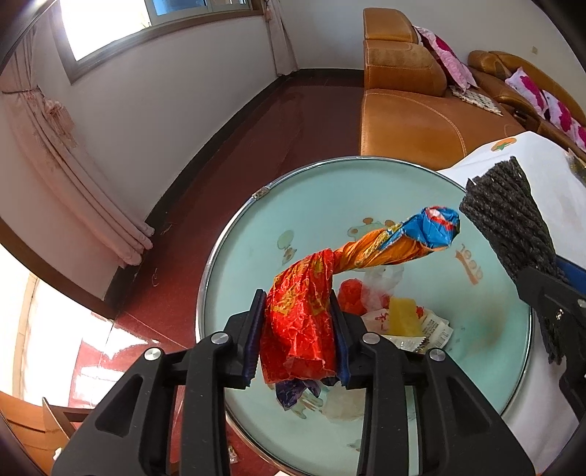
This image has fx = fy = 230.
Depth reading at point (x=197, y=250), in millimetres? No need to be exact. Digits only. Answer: 912
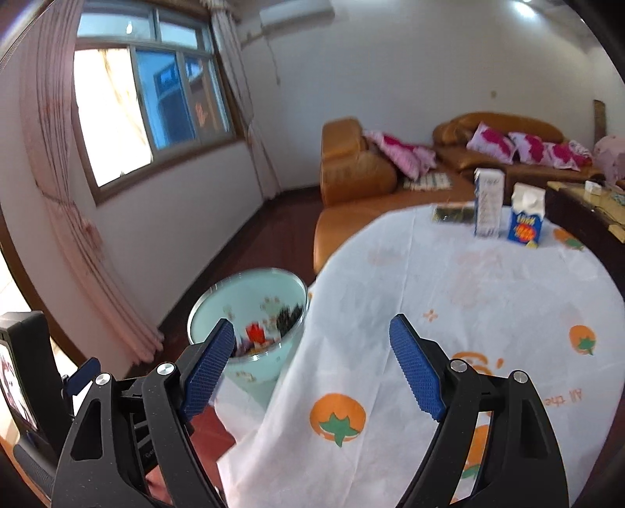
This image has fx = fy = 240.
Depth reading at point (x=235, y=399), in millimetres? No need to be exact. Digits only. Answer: 459
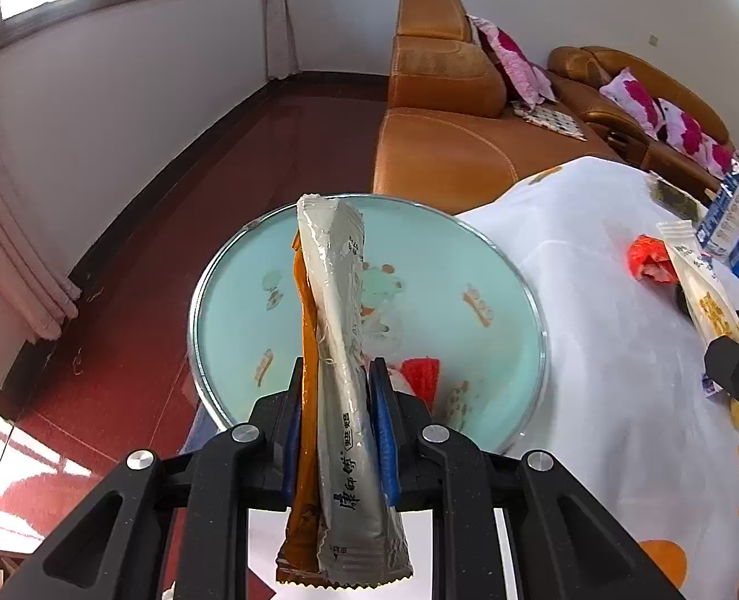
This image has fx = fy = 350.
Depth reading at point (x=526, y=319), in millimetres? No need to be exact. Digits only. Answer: 212
